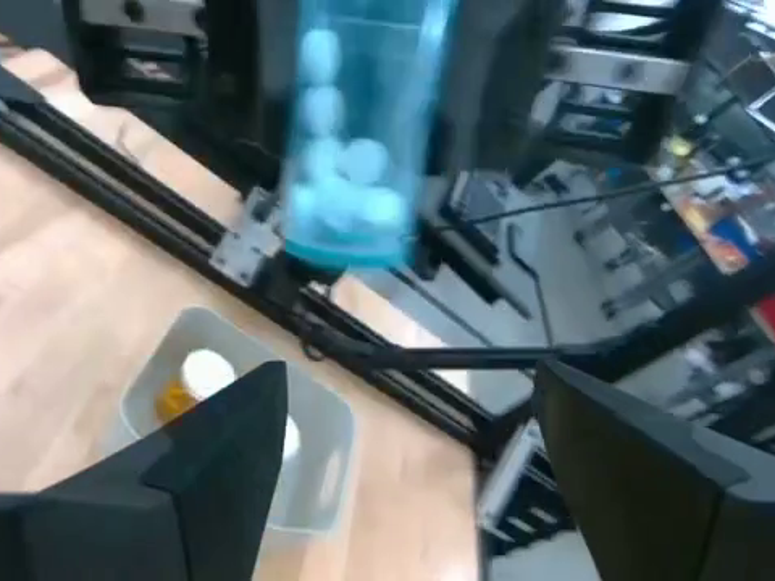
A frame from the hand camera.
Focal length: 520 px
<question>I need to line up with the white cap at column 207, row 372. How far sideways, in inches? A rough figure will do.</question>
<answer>left: 6 inches</answer>
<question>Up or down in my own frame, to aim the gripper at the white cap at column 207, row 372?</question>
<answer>down</answer>
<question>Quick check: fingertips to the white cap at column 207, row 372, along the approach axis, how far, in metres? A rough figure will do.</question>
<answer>0.29 metres</answer>
